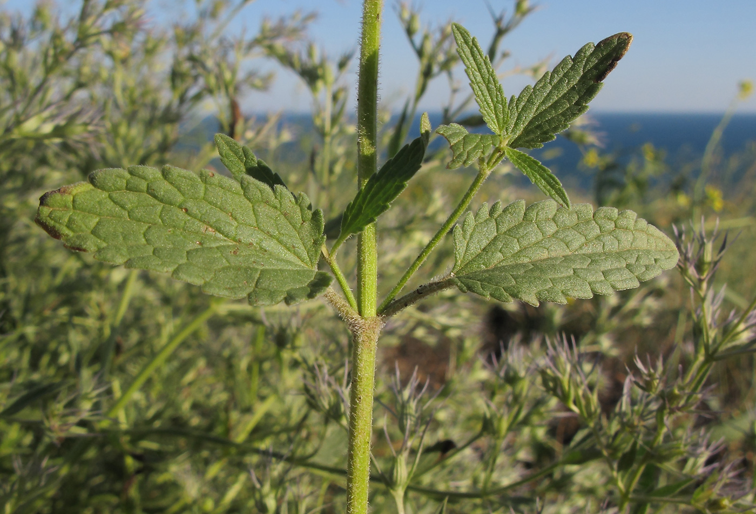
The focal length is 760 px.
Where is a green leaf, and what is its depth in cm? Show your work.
Position in the image: (194, 230)
Opposite edges: (40, 198), (319, 255)
Apparent size = √((319 - 40)² + (255 - 198)²) = 285 px
Actual size ≈ 4.0 cm
Depth = focal length × actual size / apparent size = 760 × 4.0 / 285 = 10.7 cm
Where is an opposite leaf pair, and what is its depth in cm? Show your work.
Position in the image: (290, 229)
Opposite edges: (45, 229), (662, 234)
Apparent size = √((662 - 45)² + (234 - 229)²) = 617 px
Actual size ≈ 8.9 cm
Depth = focal length × actual size / apparent size = 760 × 8.9 / 617 = 11.0 cm
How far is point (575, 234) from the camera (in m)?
0.120
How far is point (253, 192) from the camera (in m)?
0.110
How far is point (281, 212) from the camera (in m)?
0.112
